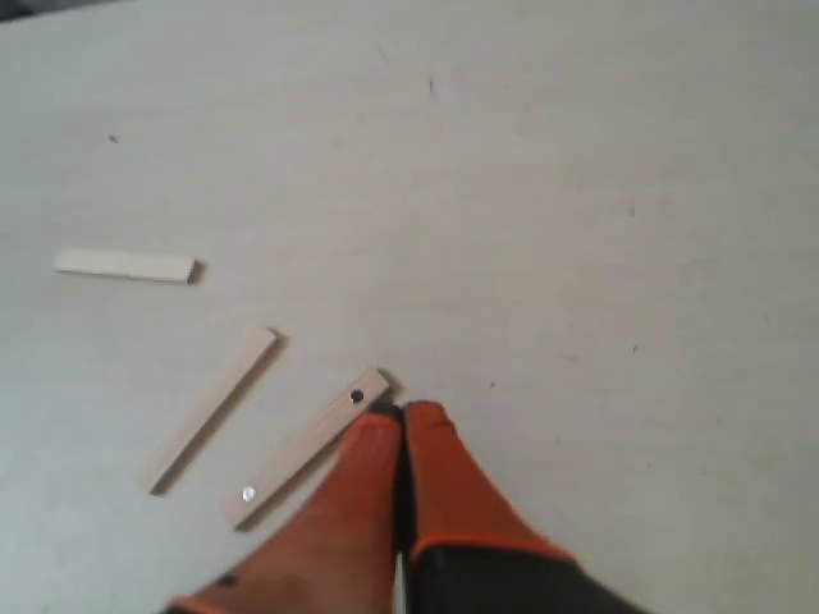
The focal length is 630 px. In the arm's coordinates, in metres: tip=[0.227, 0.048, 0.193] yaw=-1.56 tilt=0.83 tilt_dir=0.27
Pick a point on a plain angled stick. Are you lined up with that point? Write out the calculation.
Plain angled stick: pixel (211, 411)
Where the gripper would land, going straight down: (512, 528)
Error right in the picture ~ -0.170 m
Error up in the picture ~ 0.064 m
Picture right, in the arm's axes = (cos(yaw), sin(yaw)) = (cos(-1.56), sin(-1.56)) = (0.011, -1.000)
Picture up, in the arm's axes = (-sin(yaw), cos(yaw)) = (1.000, 0.011)
Move = error right * picture right + error up * picture up = -0.170 * (0.011, -1.000) + 0.064 * (1.000, 0.011) = (0.062, 0.171) m
Target = tip + move = (0.227, 0.048) + (0.062, 0.171) = (0.289, 0.219) m
Length of the move = sqrt(0.062**2 + 0.171**2) = 0.182 m
Lined up (within 0.02 m)? 0.182 >= 0.02, so no
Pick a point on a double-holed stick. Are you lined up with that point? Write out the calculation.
Double-holed stick: pixel (307, 448)
Where the gripper would land, going straight down: (512, 528)
Error right in the picture ~ -0.108 m
Error up in the picture ~ 0.040 m
Picture right, in the arm's axes = (cos(yaw), sin(yaw)) = (cos(-1.56), sin(-1.56)) = (0.011, -1.000)
Picture up, in the arm's axes = (-sin(yaw), cos(yaw)) = (1.000, 0.011)
Move = error right * picture right + error up * picture up = -0.108 * (0.011, -1.000) + 0.040 * (1.000, 0.011) = (0.039, 0.108) m
Target = tip + move = (0.227, 0.048) + (0.039, 0.108) = (0.266, 0.156) m
Length of the move = sqrt(0.039**2 + 0.108**2) = 0.115 m
Lined up (within 0.02 m)? 0.115 >= 0.02, so no
